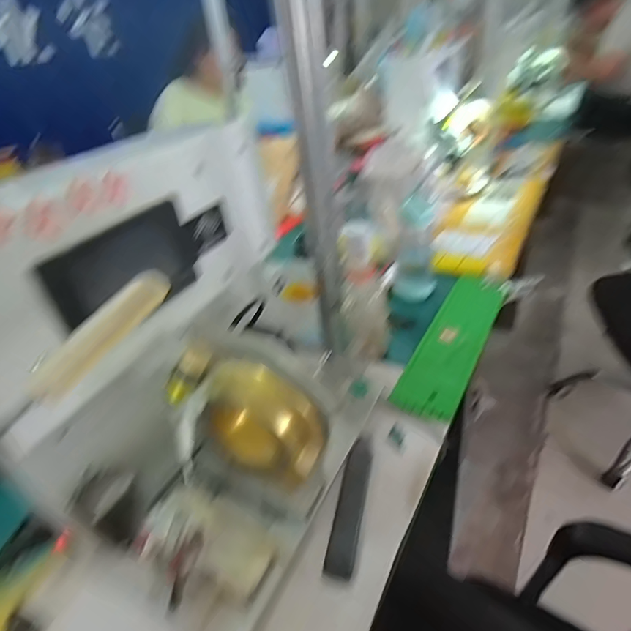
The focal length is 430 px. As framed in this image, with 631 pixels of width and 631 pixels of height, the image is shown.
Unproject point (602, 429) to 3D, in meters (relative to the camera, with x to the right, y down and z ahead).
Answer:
(0.907, 0.359, 1.379)

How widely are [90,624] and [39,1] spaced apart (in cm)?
260.2

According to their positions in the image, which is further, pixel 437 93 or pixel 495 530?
pixel 495 530

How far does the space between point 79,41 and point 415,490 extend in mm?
2660

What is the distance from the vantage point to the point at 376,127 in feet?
5.114

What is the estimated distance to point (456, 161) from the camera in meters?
1.153

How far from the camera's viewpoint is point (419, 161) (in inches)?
44.67

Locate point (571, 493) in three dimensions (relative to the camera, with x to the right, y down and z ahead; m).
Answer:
(0.742, 0.517, 1.268)

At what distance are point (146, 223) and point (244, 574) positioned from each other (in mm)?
320

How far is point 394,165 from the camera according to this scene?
112.2cm

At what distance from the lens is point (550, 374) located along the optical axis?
1887 mm

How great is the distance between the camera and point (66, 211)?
0.986 ft

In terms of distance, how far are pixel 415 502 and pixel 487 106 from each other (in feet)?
3.411

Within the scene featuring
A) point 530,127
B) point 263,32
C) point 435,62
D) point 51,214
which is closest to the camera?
point 51,214

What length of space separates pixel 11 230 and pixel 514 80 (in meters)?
2.282

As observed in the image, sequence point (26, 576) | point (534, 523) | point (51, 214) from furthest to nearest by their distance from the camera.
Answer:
point (534, 523)
point (26, 576)
point (51, 214)

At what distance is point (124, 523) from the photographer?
0.406 metres

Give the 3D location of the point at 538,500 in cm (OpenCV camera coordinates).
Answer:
(65.0, 53.9, 127.4)

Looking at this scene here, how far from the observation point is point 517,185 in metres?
1.259

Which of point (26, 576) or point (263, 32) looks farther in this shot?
point (263, 32)

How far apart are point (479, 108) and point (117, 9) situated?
216.8 centimetres

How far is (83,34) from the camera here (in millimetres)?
2171
